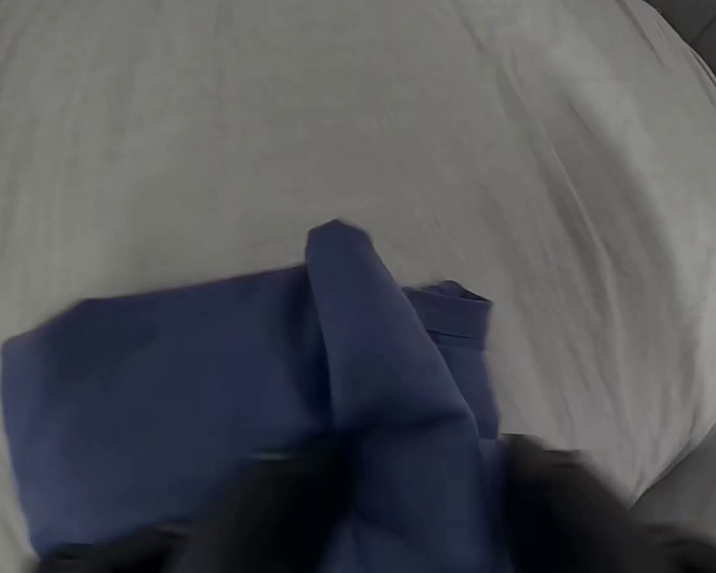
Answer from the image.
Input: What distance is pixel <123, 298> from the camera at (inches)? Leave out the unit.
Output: 6.5
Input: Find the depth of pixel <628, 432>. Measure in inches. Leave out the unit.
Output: 7.5
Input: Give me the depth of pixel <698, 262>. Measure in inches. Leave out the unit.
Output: 9.3
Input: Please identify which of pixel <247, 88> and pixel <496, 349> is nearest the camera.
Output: pixel <496, 349>
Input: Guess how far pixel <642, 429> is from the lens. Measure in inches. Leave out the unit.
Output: 7.5
